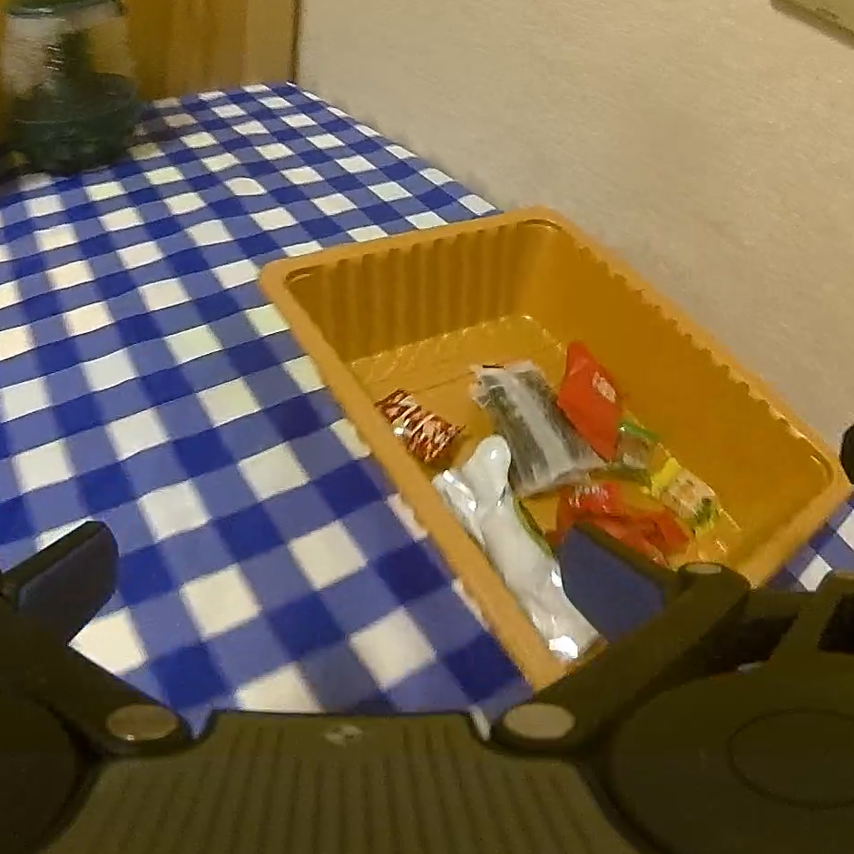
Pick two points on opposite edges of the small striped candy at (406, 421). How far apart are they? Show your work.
Physical size: about 4.9 cm
Endpoints: (377, 402), (452, 452)
Size in the image = sqrt((452 - 377)^2 + (452 - 402)^2) = 90 px
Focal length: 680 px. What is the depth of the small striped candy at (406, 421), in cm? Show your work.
Distance from the camera = focal length * physical size / size in the image = 680 * 4.9 / 90 = 37.0 cm
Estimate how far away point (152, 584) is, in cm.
28.3
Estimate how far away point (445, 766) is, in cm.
5.4
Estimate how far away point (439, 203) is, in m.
0.551
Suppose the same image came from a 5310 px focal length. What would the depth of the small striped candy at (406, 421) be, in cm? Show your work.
Distance from the camera = focal length * physical size / size in the image = 5310 * 4.9 / 90 = 289.1 cm
